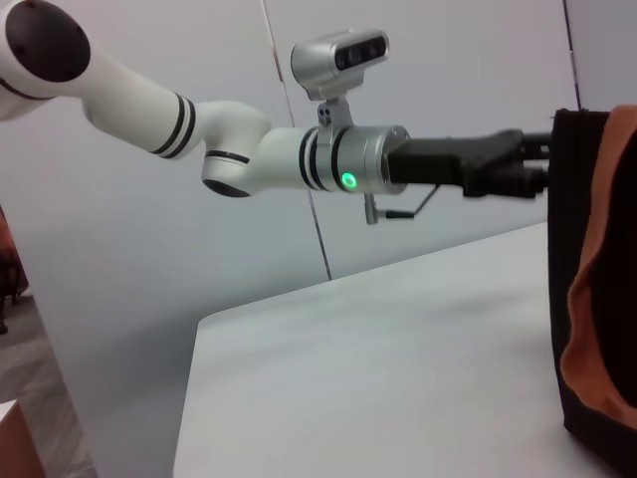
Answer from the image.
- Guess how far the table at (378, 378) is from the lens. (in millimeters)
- 528 mm.
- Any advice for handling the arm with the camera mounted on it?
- Keep clear of the camera and its bracket so you don't knock them out of alignment.
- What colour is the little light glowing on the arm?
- Green
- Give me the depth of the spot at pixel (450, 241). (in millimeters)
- 889 mm.
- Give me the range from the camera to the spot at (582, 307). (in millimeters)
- 346 mm.
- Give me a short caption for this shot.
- White robot arm reaching over a white table
